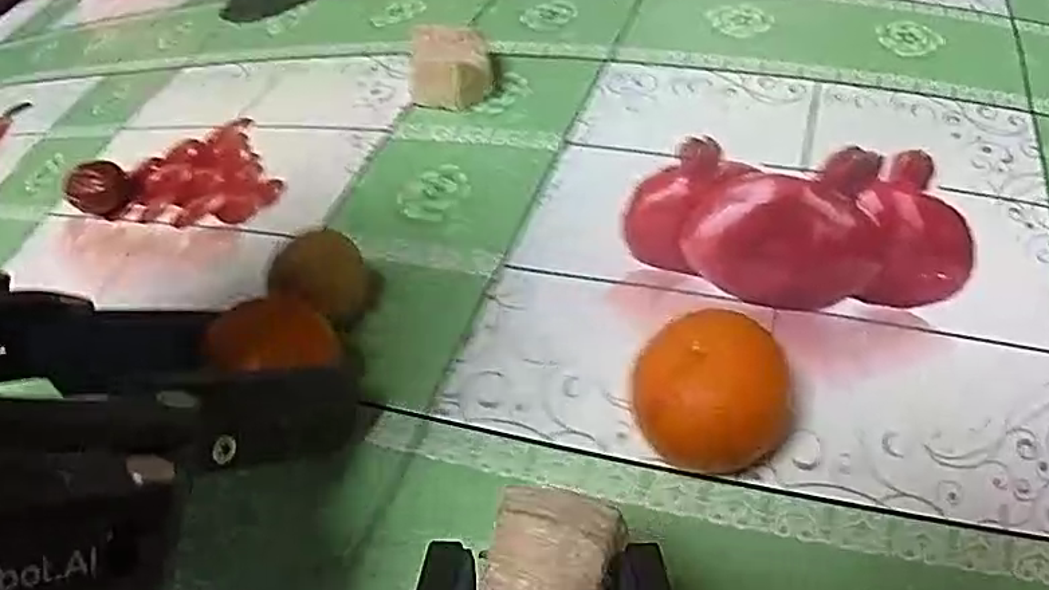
For the bright orange near x=712, y=373 to be centred across the width of the image, it must move to the left.
The beige chunk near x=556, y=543 is the target; the vertical direction the bright orange near x=712, y=373 needs to travel in the image is down.
